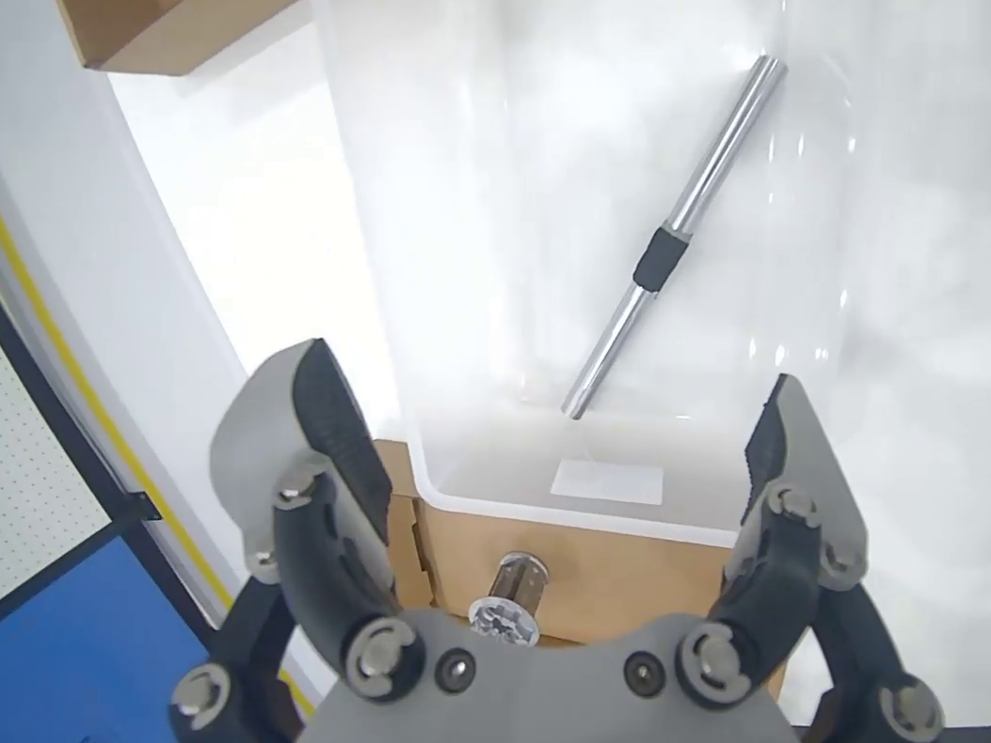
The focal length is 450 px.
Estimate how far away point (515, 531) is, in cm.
36.5
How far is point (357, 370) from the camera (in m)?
0.346
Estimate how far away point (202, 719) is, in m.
0.064
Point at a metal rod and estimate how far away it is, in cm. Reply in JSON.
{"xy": [766, 72], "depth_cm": 20.6}
